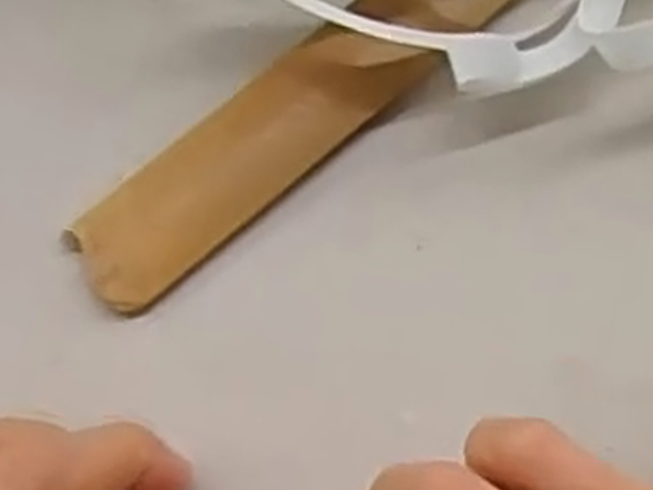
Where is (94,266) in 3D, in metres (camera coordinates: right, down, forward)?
(-0.059, 0.005, 0.324)

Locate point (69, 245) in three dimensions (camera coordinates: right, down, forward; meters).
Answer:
(-0.066, 0.000, 0.329)

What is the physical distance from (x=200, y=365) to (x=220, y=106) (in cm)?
7.4

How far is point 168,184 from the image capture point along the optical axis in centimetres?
33.5

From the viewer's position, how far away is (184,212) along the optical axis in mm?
332

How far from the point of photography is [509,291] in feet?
1.070

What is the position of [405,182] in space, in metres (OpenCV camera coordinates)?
(0.022, -0.017, 0.340)

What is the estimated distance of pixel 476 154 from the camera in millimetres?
342

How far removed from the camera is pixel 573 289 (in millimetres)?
325

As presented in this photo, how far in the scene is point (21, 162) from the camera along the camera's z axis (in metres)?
0.341

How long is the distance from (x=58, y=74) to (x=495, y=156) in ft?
0.405

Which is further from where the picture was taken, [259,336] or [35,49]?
[35,49]

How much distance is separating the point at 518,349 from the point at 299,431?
6.0cm

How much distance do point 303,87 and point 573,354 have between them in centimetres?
10.5

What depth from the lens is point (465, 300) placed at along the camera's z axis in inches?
12.83

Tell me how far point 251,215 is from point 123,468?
8.4cm

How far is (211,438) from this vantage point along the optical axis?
311 millimetres

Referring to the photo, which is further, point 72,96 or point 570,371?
point 72,96

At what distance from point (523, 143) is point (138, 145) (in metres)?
0.105

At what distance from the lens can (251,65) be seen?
1.150ft
